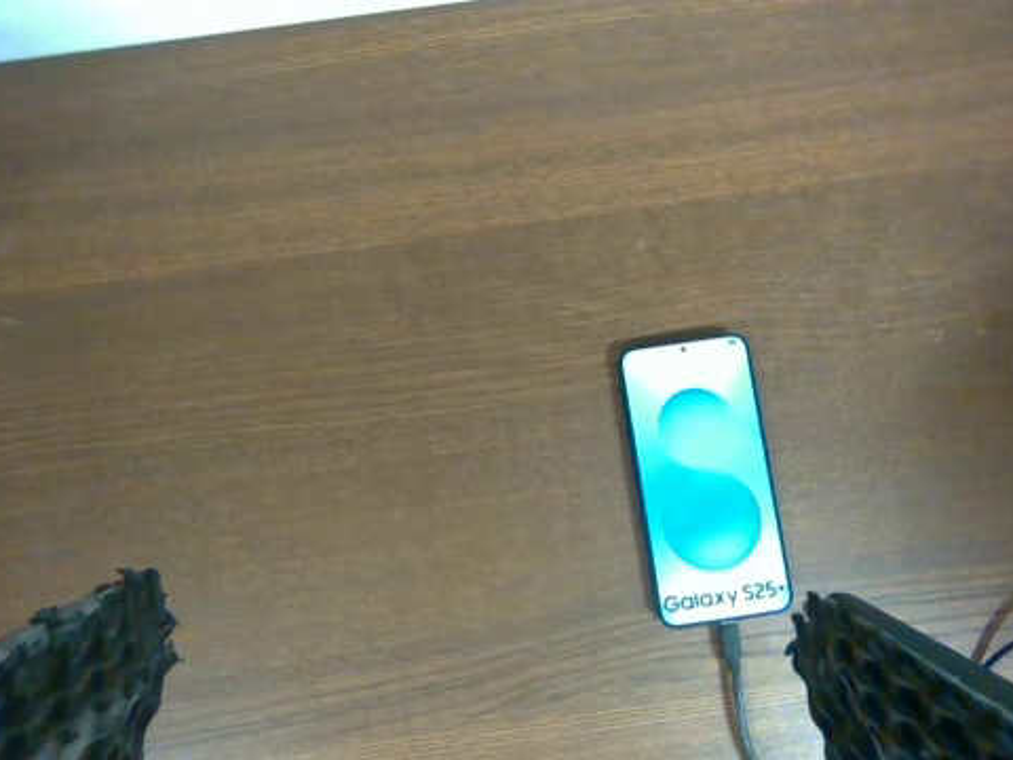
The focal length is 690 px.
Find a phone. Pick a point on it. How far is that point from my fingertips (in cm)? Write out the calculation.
Where the fingertips would meet: at (490, 623), depth ≈ 9.5 cm
Phone: at (691, 391), depth ≈ 39.5 cm
Forward = object depth - fingertip depth = 39.5 - 9.5 = 30.0 cm
Right of the fingertips ≈ 11.3 cm
Down from the fingertips ≈ -2.8 cm
Total distance = √(forward² + right² + down²) = √(30.0² + 11.3² + (-2.8)²) = 32.2 cm
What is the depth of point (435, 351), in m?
0.41
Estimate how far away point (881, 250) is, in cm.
41.7
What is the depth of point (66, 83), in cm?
42.7
